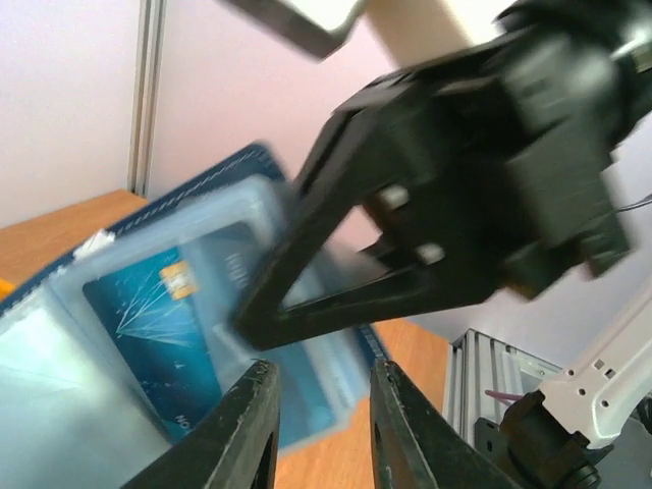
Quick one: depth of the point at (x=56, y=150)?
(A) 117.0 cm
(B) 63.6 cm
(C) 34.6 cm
(B)
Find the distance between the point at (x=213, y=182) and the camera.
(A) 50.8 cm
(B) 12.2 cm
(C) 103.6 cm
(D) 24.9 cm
(B)
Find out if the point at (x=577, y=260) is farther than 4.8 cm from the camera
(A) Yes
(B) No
(A)
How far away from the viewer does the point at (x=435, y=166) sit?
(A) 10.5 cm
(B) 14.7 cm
(A)
